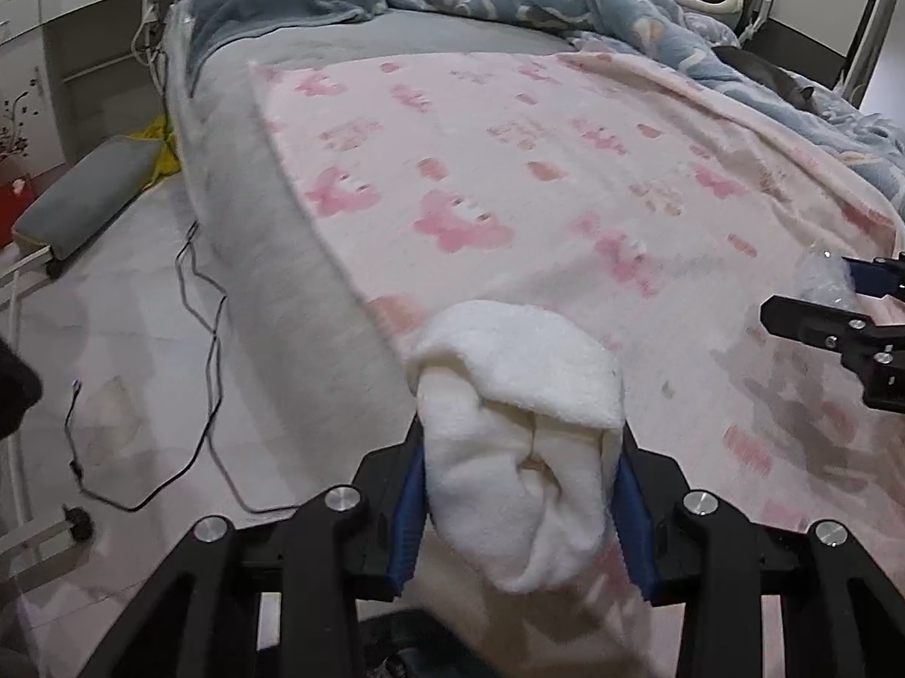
Operator: If the wrap at pixel (x=823, y=281) were slid sideways to the farther side edge of the photo, which edge would it reach, right or left?
A. right
B. left
Robot: B
Operator: Suppose the wrap at pixel (x=823, y=281) gets flicked horizontally so it leaves the picture as soon as possible. Does it go right or left?
A. left
B. right
Robot: B
